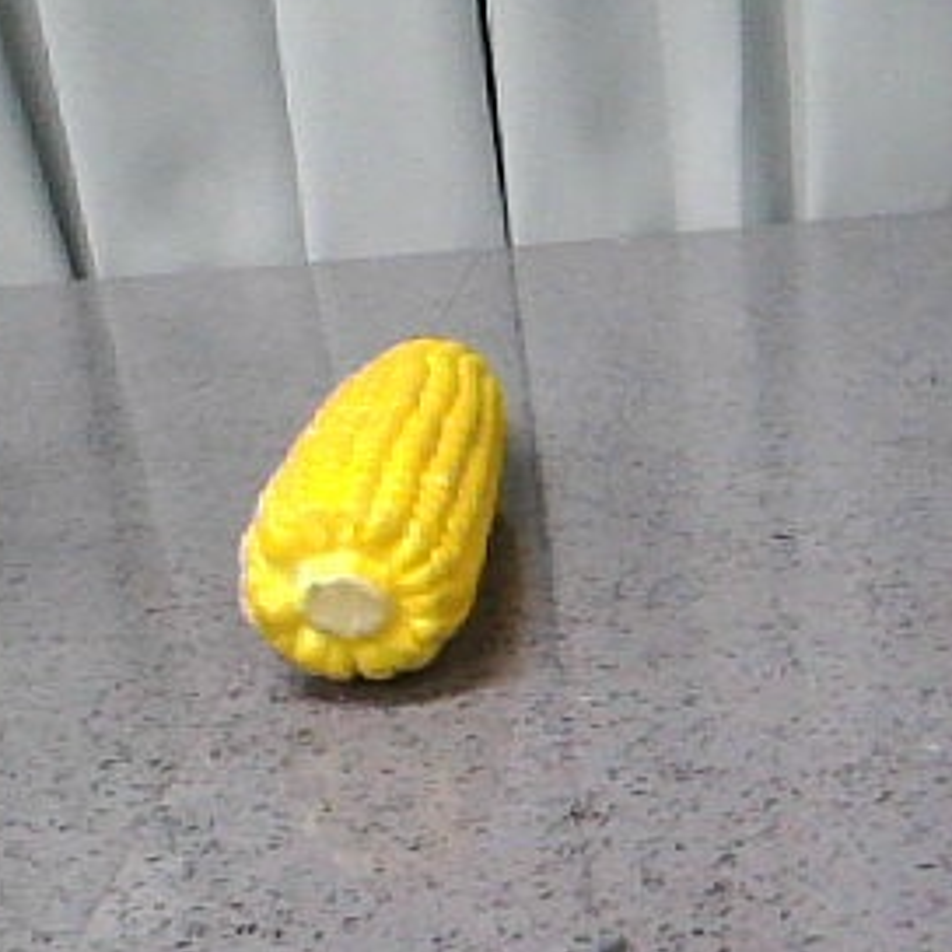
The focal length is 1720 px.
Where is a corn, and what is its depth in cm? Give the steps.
Pixel: (365, 540)
Edges: (282, 465), (485, 549)
Apparent size = √((485 − 282)² + (549 − 465)²) = 220 px
Actual size ≈ 4.9 cm
Depth = focal length × actual size / apparent size = 1720 × 4.9 / 220 = 38.3 cm
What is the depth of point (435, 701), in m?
0.363
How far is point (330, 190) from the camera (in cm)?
75.8
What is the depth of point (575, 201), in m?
0.754
